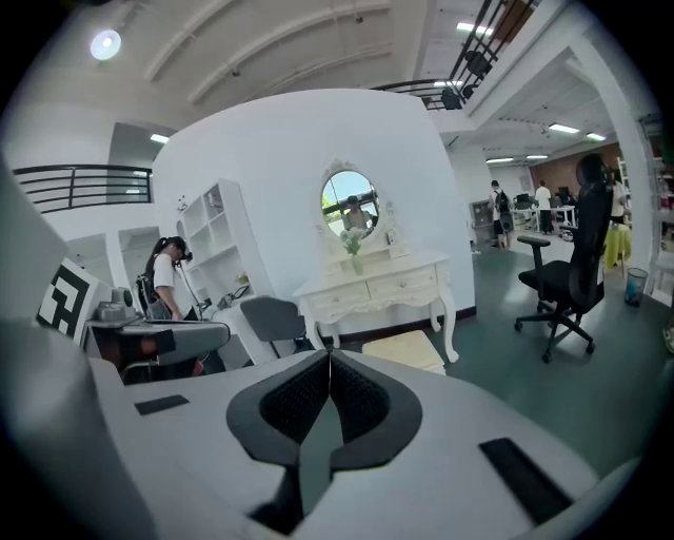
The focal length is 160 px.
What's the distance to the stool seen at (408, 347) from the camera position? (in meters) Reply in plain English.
The depth is 0.743 m.
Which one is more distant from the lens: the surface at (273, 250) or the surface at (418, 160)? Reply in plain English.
That would be the surface at (273, 250).
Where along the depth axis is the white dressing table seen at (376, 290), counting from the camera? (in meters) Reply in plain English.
The white dressing table seen at (376, 290) sits about 0.930 m away.
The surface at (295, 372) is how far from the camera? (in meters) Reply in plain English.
That's 0.076 m.
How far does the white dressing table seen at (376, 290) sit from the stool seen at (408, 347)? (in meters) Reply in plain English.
The distance is about 0.363 m.
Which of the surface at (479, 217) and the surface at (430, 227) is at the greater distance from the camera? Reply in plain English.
Looks like the surface at (479, 217).
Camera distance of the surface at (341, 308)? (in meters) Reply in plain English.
The depth is 0.983 m.
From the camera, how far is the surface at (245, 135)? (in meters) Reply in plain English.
It's roughly 1.187 m from the lens.
